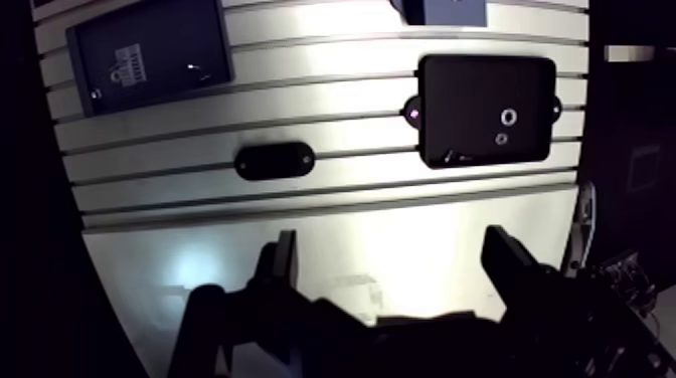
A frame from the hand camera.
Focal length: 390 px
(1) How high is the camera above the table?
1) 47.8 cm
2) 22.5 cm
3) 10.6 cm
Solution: 1
